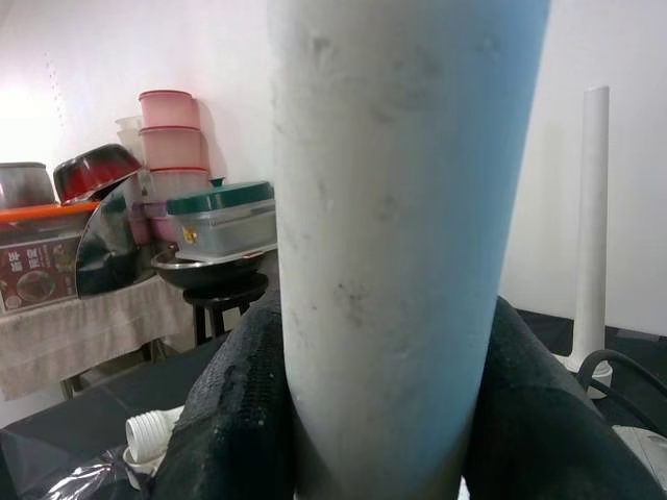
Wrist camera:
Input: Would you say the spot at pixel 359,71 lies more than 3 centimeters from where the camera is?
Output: yes
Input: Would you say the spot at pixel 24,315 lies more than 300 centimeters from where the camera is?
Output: no
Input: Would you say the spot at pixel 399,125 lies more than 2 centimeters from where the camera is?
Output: yes
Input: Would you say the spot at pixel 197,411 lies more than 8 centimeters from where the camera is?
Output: no
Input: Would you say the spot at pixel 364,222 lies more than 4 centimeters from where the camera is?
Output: yes
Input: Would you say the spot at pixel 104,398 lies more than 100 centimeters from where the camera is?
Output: no
